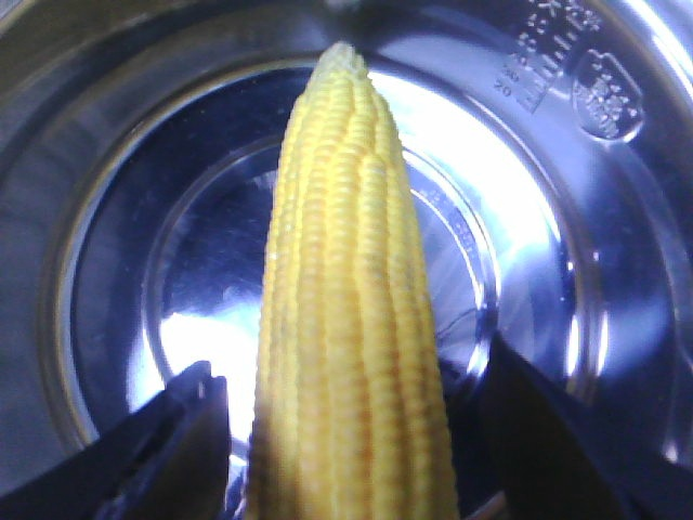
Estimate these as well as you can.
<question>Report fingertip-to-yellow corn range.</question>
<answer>2.2 cm</answer>
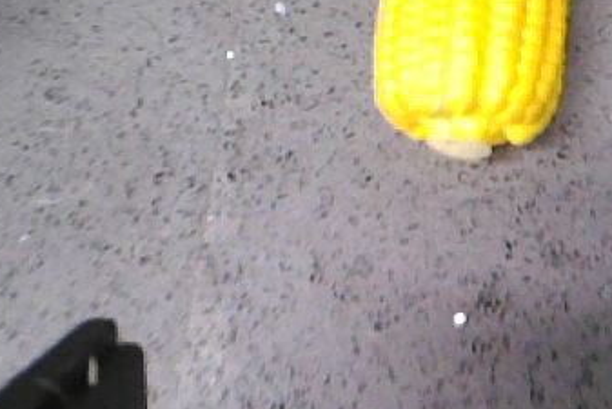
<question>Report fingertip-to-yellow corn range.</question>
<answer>12.7 cm</answer>
